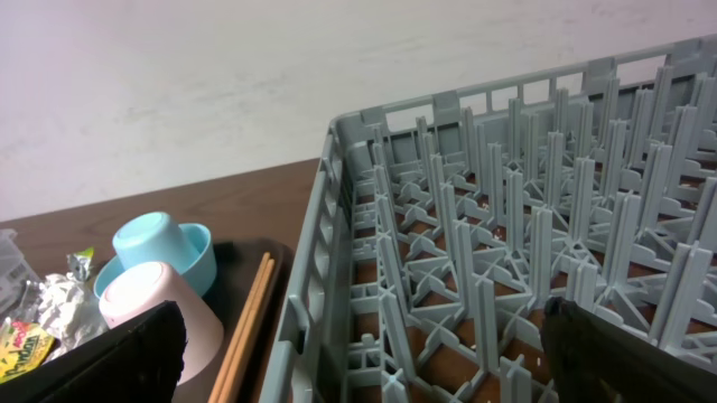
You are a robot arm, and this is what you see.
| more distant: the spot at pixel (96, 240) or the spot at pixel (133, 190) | the spot at pixel (133, 190) |
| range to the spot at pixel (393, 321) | 0.236 meters |
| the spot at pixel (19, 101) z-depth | 0.600 meters |
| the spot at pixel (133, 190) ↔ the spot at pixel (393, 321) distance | 0.629 meters |
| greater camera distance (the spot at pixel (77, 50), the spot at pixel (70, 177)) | the spot at pixel (70, 177) |
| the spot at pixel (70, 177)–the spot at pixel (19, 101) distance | 0.143 meters |
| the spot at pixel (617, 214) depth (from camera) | 0.249 meters |
